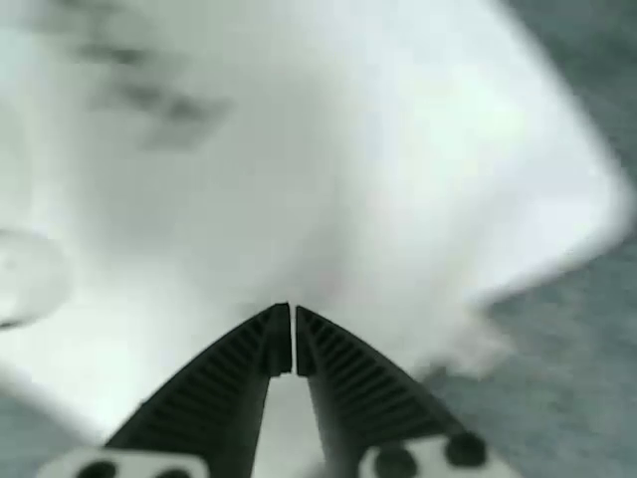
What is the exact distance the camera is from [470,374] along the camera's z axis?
15.9 centimetres

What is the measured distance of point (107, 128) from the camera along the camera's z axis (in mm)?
140

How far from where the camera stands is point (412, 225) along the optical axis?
0.144 m

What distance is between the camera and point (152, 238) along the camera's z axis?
0.151m

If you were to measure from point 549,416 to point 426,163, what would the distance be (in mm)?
103

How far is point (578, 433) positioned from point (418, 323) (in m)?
0.074

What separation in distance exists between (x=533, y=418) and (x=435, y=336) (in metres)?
0.049

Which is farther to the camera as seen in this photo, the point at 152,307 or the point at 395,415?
the point at 152,307

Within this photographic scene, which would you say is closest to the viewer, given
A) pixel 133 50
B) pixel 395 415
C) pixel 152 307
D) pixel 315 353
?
pixel 395 415

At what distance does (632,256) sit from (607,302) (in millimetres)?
17

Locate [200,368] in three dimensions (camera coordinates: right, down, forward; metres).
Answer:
(-0.026, 0.029, 0.101)

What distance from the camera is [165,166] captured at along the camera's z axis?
0.143 m

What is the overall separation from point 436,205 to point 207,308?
8.5 cm

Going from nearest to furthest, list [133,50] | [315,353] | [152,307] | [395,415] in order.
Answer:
[395,415] < [315,353] < [133,50] < [152,307]

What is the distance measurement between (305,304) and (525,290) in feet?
0.241

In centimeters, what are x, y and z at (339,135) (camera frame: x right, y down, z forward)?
(0.7, -3.2, 13.7)

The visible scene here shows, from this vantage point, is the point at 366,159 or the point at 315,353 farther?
the point at 366,159

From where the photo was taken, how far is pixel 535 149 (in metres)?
0.135

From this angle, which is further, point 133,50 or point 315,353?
point 133,50

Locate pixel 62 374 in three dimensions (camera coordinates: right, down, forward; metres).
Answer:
(-0.095, 0.051, 0.169)

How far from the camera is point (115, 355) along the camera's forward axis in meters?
0.165

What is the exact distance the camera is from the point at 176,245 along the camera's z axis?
5.94 inches

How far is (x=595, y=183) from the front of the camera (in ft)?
0.452
